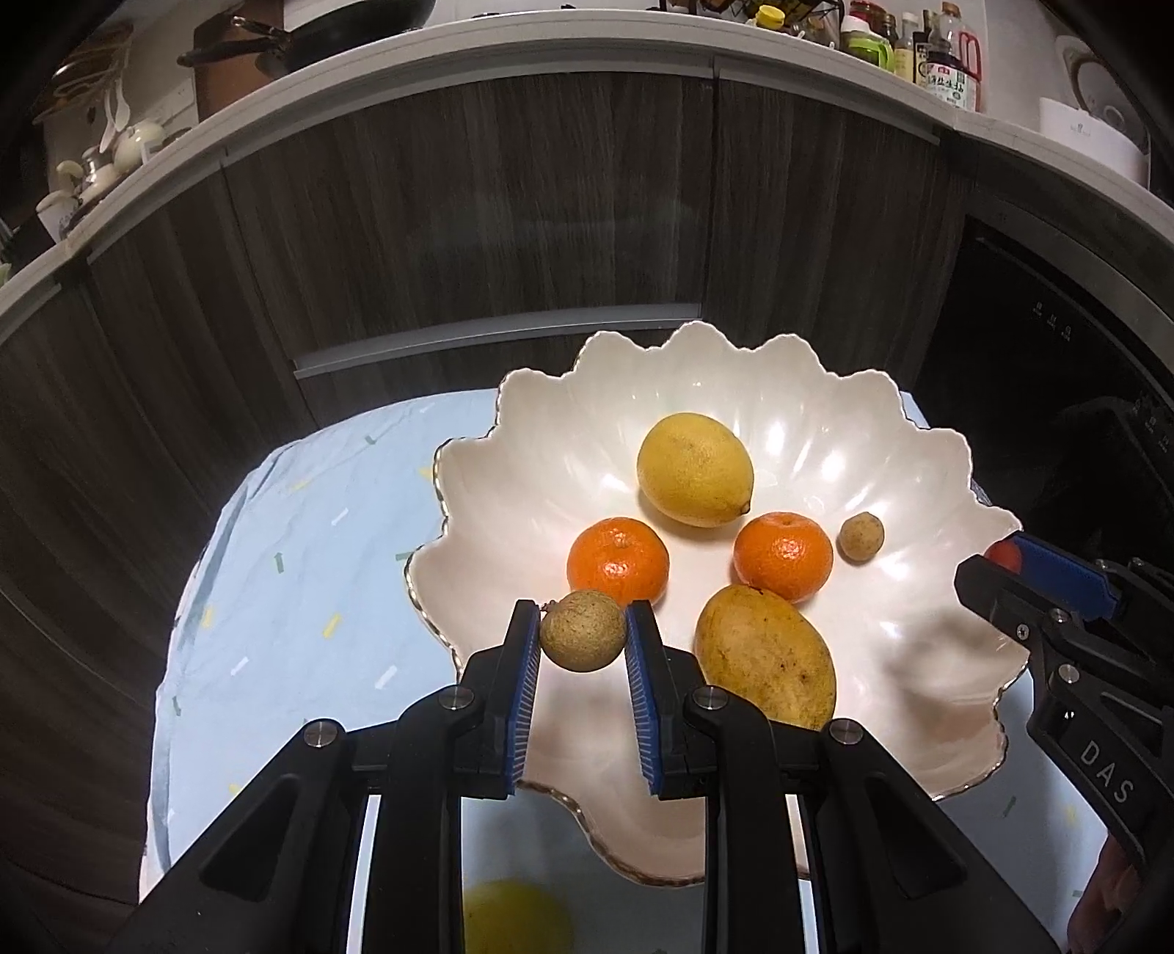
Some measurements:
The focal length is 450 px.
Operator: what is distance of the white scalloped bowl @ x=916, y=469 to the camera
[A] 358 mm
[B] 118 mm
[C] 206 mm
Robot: [C] 206 mm
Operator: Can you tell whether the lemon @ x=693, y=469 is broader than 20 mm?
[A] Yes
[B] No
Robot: [A] Yes
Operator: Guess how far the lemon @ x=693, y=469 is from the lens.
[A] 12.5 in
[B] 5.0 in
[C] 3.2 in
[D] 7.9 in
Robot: [D] 7.9 in
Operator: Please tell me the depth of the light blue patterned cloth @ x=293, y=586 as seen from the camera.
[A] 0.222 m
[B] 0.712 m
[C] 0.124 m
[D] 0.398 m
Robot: [A] 0.222 m
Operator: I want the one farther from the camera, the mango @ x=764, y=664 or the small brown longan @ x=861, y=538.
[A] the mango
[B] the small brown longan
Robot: [B] the small brown longan
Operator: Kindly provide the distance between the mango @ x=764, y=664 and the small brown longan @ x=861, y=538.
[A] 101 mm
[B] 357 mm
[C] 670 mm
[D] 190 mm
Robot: [A] 101 mm
